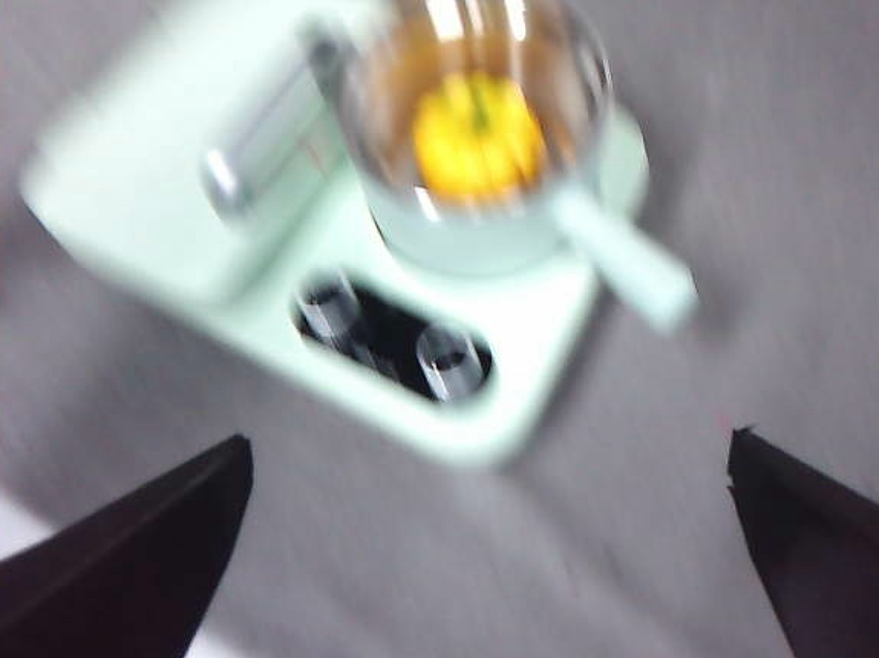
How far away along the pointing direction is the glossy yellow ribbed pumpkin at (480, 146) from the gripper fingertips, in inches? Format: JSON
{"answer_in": 12.4}

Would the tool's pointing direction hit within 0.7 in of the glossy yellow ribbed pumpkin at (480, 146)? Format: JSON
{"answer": true}

